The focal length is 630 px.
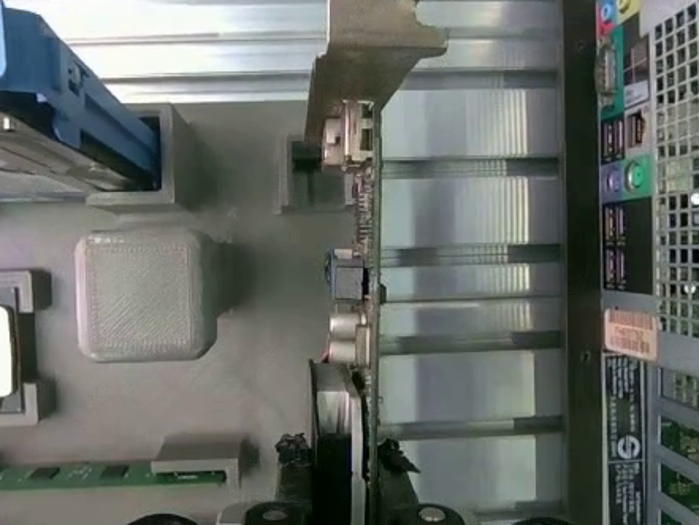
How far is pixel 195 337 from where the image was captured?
0.437ft

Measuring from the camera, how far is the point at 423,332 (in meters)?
0.287

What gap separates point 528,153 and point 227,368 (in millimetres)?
167

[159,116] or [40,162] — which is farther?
[159,116]

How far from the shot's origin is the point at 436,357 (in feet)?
0.943

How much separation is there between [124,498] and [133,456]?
0.72 inches

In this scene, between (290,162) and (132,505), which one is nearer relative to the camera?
(290,162)

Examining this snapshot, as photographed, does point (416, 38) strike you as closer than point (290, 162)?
Yes

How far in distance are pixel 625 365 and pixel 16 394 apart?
0.854 ft

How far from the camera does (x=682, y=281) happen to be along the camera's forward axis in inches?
8.69

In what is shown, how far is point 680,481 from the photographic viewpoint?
0.825 feet

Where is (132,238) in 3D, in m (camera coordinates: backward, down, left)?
(-0.132, -0.005, 0.047)

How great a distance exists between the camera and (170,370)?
270 mm

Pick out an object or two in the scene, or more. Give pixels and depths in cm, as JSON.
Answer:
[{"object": "gpu", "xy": [359, 283], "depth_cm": 14.7}]

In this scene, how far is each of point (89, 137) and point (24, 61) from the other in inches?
1.90

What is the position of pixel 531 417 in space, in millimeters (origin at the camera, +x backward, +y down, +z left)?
(-291, 72, -84)

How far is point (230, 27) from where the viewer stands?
0.278 metres

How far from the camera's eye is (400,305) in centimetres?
28.6
